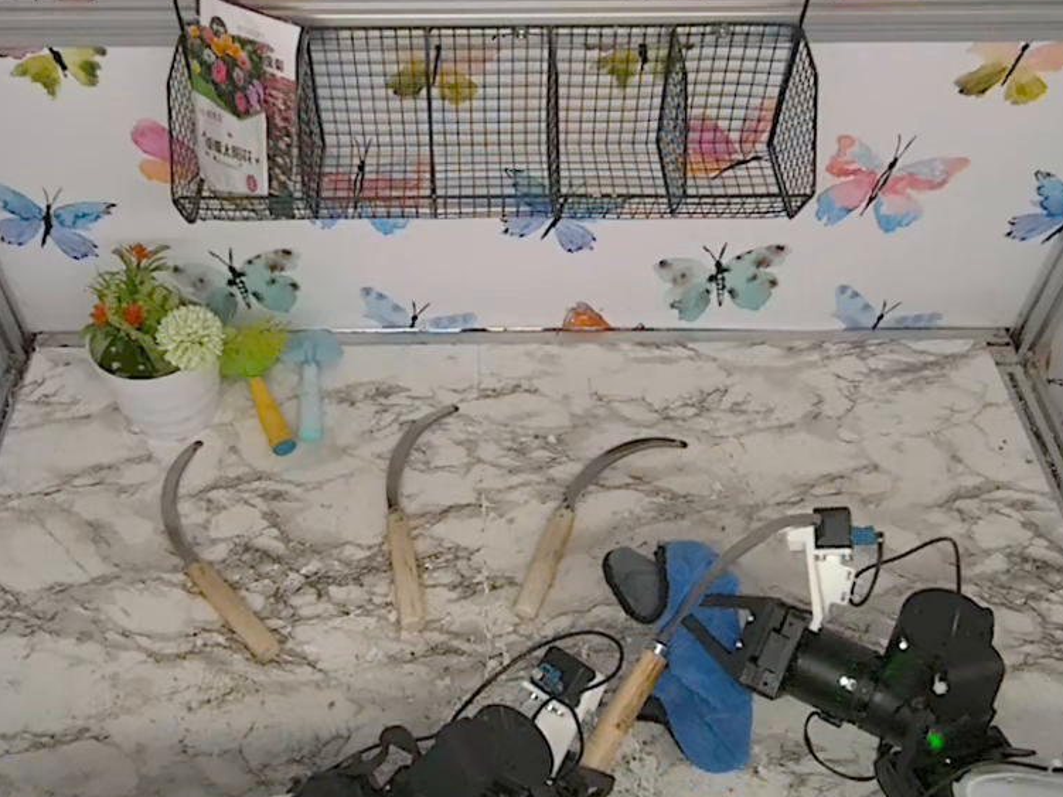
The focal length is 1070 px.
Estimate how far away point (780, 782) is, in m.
0.906
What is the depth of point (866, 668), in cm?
75.6
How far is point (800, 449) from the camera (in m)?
1.137
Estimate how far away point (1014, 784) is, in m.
0.621
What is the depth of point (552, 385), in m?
1.188
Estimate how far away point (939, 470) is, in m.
1.115
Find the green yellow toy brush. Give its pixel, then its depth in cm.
(252, 354), 120.1 cm
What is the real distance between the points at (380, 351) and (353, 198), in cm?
18.8
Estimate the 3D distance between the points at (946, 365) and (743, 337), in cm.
22.5
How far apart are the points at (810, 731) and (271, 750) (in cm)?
44.7
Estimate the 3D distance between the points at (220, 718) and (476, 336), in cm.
54.3
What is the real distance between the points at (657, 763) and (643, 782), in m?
0.021
